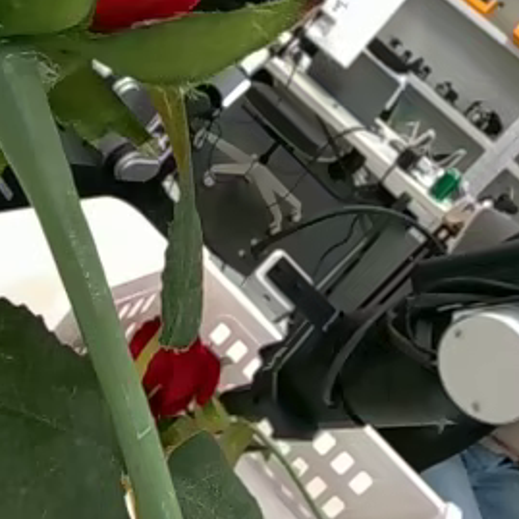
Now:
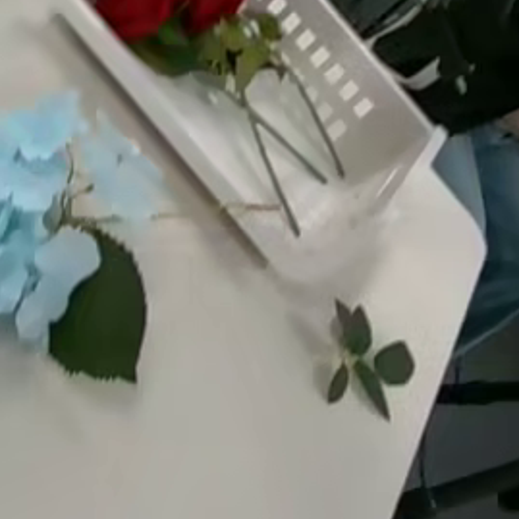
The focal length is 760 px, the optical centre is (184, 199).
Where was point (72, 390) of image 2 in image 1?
out of view
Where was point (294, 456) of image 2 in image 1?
out of view
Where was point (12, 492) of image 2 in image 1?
out of view
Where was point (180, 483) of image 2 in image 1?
out of view
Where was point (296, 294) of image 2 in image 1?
out of view
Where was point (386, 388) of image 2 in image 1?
out of view
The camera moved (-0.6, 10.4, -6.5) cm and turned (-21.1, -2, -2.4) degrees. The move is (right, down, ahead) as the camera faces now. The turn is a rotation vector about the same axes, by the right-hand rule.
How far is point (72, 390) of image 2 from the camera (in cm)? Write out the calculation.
In image 1: out of view, so can't triangulate
Depth ≈ 49.5 cm
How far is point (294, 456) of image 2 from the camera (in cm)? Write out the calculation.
In image 1: out of view, so can't triangulate
Depth ≈ 58.8 cm
